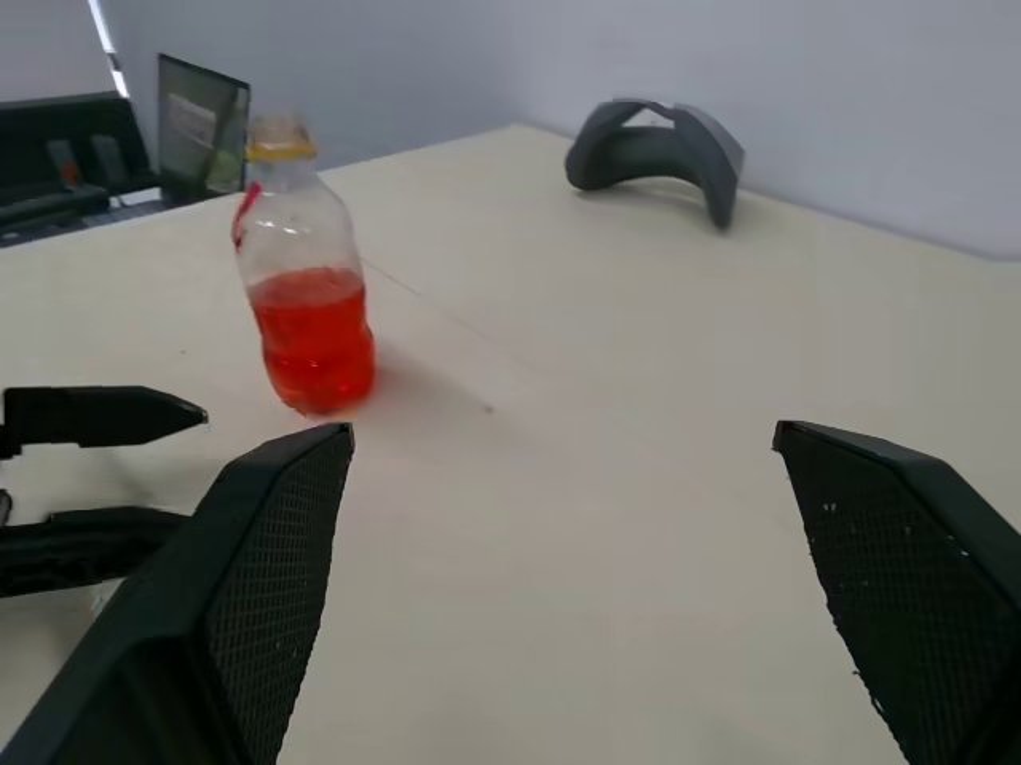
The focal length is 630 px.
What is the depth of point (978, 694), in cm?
6.1
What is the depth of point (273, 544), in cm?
7.1
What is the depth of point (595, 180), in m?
0.641
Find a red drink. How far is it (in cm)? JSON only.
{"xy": [310, 311], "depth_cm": 32.2}
